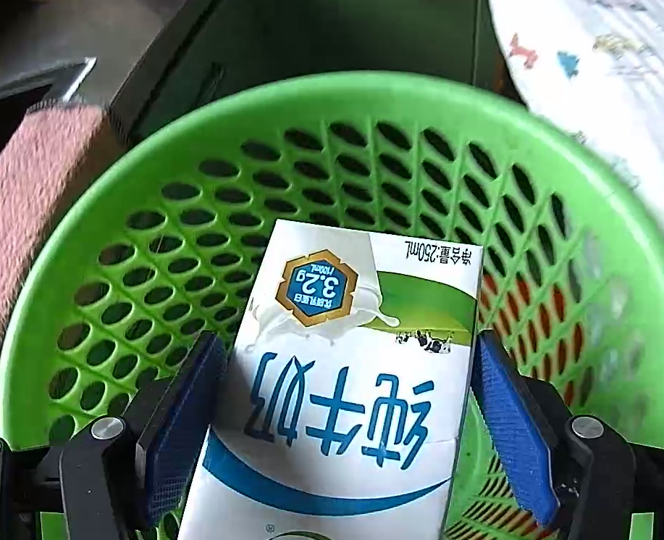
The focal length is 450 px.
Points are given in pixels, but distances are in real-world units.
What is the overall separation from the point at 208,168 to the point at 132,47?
209mm

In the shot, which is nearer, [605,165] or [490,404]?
[490,404]

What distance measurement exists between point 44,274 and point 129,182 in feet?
0.20

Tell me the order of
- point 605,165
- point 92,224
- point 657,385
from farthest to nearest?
point 92,224
point 605,165
point 657,385

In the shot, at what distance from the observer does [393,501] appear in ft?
0.30

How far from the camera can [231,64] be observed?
481 mm

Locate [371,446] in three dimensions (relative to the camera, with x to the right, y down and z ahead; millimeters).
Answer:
(9, 42, 100)

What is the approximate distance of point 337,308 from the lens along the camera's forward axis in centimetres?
11.7

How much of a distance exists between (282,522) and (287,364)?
0.132 ft

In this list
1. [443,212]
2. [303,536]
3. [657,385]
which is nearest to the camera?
[303,536]

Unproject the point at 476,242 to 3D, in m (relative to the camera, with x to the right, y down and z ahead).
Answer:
(0.080, -0.014, 0.238)

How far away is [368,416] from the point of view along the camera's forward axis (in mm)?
104

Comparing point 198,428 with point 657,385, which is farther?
point 657,385

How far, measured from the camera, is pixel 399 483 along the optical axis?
95mm

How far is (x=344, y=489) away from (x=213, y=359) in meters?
0.04

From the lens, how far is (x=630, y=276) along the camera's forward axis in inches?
5.46

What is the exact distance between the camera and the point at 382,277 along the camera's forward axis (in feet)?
0.39

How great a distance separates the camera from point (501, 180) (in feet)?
0.64

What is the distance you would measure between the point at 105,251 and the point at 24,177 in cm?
12.6

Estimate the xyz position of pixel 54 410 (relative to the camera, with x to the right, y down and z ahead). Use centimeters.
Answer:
(-12.0, 6.4, 16.0)

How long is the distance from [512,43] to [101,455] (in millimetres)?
370

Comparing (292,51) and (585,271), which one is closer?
(585,271)

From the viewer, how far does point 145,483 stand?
6.9cm
